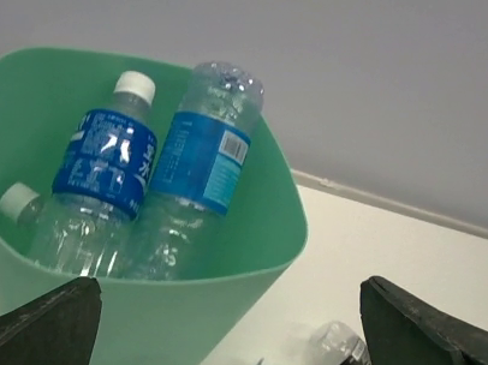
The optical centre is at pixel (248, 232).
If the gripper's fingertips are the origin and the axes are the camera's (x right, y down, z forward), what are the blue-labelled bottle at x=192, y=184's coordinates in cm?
(-3.3, -5.0, 18.3)
